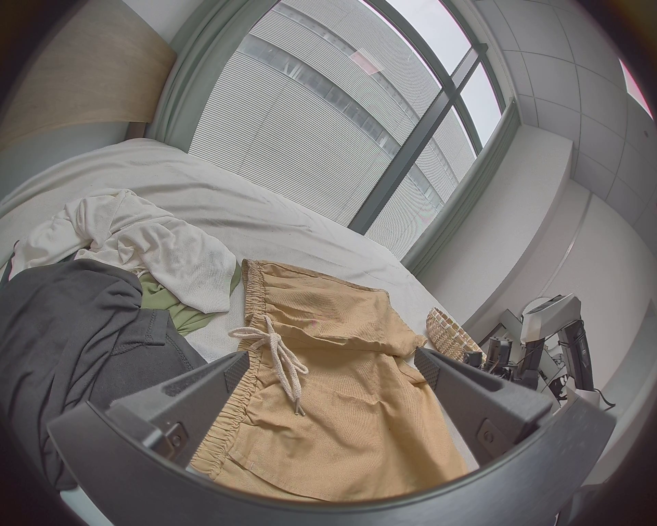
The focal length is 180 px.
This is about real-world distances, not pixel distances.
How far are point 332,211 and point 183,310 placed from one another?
1.276 meters

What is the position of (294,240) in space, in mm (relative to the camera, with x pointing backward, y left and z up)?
(-534, 105, 70)

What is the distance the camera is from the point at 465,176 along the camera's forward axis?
1.404m

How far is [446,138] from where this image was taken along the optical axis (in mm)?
1224

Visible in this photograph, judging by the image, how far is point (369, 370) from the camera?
0.881 ft

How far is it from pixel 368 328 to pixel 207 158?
117.0cm

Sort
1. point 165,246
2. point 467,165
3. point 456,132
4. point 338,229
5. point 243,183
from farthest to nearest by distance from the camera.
point 467,165, point 456,132, point 338,229, point 243,183, point 165,246

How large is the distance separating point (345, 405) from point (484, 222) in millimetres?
2240

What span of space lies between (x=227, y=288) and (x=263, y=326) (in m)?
0.095

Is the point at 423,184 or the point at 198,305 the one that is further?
the point at 423,184

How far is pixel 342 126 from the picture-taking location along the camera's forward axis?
0.994 meters

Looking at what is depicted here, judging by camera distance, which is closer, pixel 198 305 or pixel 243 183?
pixel 198 305

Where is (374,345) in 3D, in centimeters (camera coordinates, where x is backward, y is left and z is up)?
(-28.6, -8.0, -14.1)

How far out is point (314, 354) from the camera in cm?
23.9

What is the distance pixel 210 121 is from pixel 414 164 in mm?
1489

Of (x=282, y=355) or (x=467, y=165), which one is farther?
(x=467, y=165)

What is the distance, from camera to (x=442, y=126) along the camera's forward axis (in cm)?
114.4

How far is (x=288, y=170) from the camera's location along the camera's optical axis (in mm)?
1051

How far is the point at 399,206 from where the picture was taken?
4.782 ft

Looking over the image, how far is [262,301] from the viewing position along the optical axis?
0.254 m

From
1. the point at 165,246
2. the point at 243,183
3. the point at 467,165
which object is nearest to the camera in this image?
the point at 165,246

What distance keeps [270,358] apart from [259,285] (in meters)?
0.122

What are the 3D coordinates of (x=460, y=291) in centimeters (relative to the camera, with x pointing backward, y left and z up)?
(-162.7, -142.2, -29.8)
